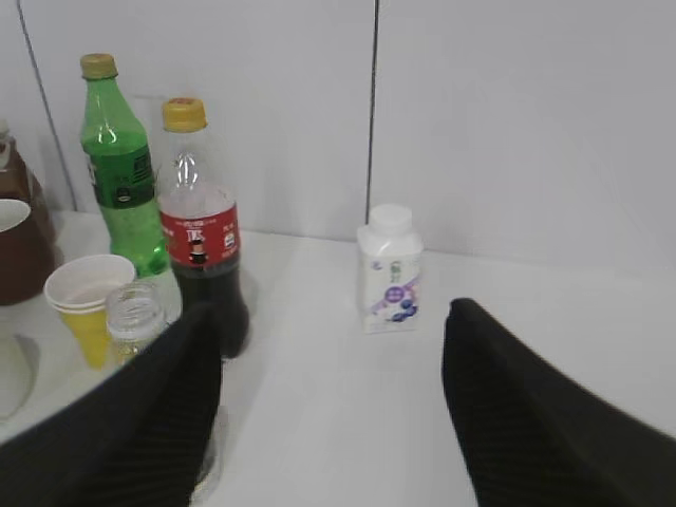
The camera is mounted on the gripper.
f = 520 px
> how far forward must the claw go to be level with the cestbon seen at [136, 318]
15.4 centimetres.
> Where does the cestbon seen at [136, 318] sit laterally compared with the fingertips?
Left 11.1 centimetres.
